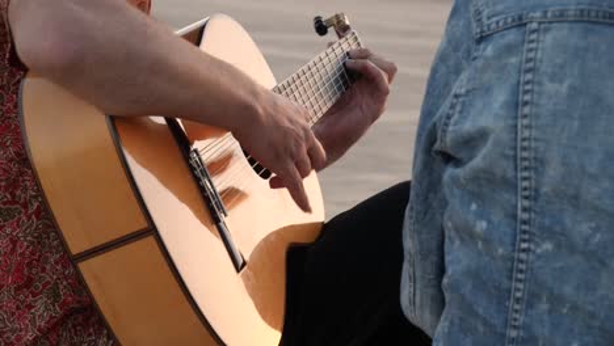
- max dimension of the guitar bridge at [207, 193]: 0.18 metres
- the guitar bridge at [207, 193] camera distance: 1.62 metres
